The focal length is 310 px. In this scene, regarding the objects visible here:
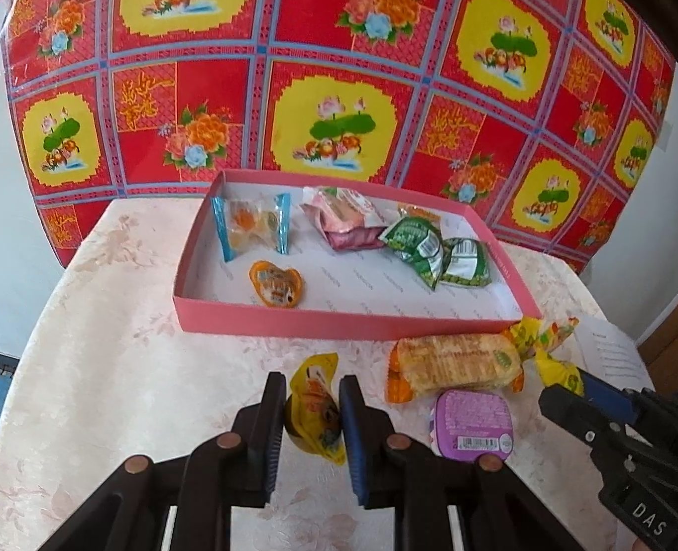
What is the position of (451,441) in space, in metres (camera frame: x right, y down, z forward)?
(0.065, 0.090, 0.142)

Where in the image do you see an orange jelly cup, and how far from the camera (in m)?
(275, 284), 0.196 m

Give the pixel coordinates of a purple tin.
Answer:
(471, 424)

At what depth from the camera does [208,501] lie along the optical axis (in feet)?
0.160

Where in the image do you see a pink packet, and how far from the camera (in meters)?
[347, 215], 0.247 meters

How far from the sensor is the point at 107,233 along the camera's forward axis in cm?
21.5

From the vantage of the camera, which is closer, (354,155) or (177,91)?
(177,91)

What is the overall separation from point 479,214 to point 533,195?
0.085 meters

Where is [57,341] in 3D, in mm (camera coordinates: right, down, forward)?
(-185, 39, 134)

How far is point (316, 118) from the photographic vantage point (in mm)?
253

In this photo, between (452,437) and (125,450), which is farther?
(452,437)

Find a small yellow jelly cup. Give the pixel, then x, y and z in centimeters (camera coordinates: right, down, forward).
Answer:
(314, 406), at (-0.8, 4.6, 10.0)

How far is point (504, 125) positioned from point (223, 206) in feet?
0.959

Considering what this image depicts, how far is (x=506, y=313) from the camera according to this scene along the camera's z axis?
257 mm

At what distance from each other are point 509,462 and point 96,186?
45.2 centimetres

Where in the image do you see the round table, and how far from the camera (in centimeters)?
(122, 362), 14.4 centimeters

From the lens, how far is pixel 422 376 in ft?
0.558

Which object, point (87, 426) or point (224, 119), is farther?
point (224, 119)

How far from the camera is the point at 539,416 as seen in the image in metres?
0.183

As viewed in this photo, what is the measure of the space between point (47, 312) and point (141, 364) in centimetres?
9.8

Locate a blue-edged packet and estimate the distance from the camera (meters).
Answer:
[251, 226], 0.221 meters

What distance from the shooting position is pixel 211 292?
0.650 feet

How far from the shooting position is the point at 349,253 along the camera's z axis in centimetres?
26.2
